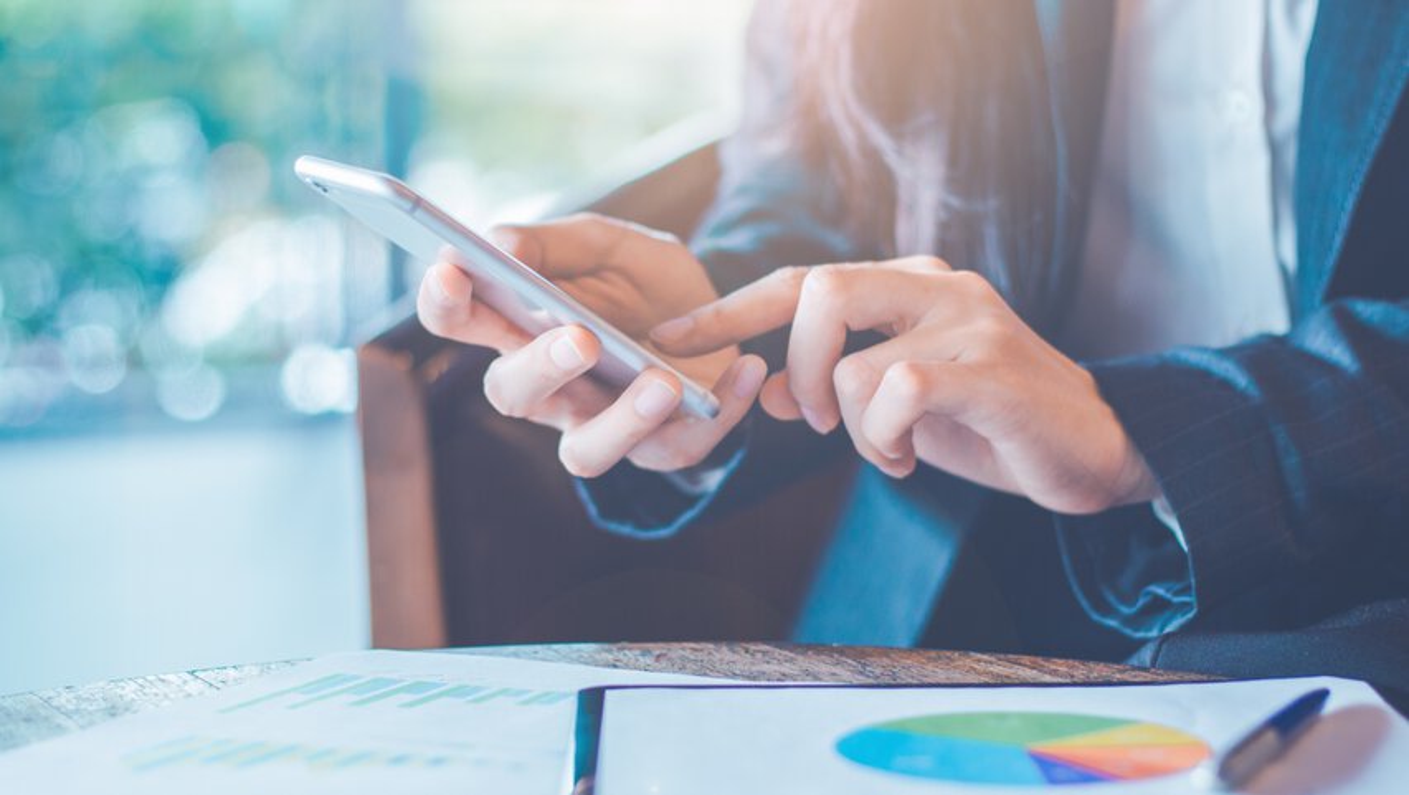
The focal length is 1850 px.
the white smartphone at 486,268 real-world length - 145 millimetres
